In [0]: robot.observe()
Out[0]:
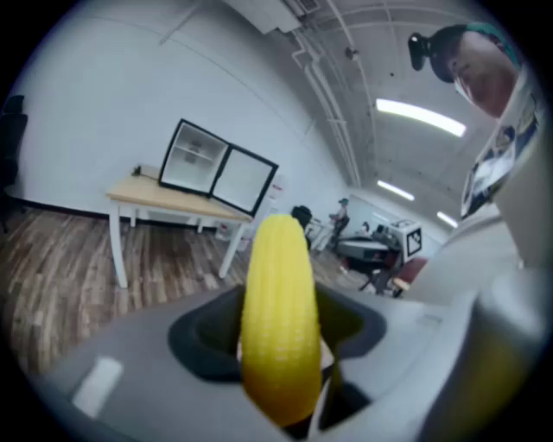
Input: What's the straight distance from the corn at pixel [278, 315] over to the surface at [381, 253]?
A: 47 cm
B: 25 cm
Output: B
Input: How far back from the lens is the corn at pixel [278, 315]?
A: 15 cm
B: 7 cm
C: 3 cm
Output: B
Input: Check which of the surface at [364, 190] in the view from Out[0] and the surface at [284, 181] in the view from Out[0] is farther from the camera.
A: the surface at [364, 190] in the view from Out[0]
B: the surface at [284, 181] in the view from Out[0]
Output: A
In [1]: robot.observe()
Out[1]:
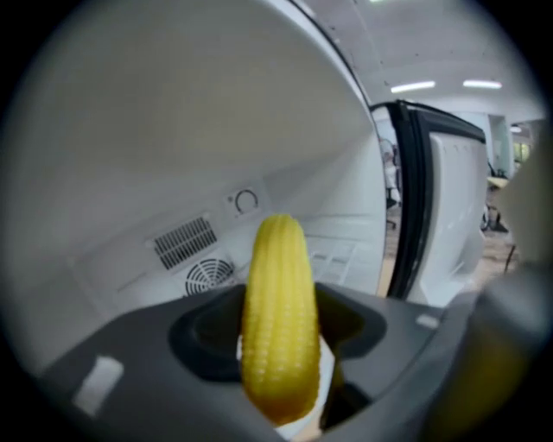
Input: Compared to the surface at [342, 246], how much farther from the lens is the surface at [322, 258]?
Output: 5 cm
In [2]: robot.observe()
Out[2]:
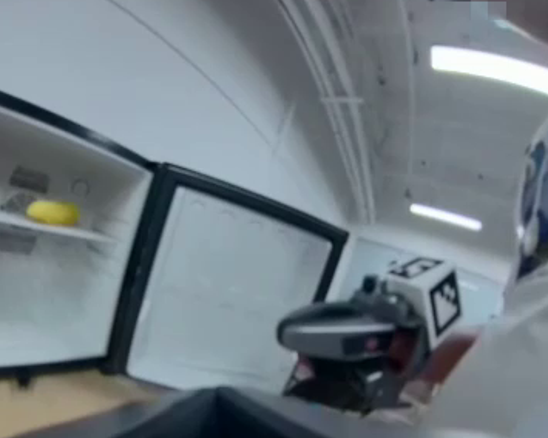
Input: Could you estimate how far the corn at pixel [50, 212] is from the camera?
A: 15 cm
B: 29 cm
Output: B
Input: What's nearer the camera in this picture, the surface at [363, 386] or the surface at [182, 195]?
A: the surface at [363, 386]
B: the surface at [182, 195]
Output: A
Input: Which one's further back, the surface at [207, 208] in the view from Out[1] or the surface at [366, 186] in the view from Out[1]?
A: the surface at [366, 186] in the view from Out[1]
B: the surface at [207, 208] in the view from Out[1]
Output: B
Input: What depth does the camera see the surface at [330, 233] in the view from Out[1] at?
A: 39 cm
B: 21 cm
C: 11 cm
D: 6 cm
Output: B
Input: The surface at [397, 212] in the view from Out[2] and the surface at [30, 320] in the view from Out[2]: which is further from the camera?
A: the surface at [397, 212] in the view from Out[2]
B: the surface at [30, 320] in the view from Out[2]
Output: A
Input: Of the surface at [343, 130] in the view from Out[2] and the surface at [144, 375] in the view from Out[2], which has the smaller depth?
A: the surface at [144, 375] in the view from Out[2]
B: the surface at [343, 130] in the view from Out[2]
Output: A
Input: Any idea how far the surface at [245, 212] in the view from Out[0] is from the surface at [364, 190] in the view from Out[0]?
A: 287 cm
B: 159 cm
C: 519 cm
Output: C
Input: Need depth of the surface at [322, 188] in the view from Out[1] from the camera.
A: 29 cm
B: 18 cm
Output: B
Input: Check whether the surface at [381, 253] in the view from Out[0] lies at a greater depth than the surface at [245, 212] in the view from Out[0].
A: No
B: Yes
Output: A
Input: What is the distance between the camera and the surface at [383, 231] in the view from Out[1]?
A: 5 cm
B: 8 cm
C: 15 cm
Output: C
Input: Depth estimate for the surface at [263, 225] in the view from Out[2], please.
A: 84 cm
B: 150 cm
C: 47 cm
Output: C
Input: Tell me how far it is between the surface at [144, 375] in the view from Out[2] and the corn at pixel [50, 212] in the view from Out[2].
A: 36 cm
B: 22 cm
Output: A
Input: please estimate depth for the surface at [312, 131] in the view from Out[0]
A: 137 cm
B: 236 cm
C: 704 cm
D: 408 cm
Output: B
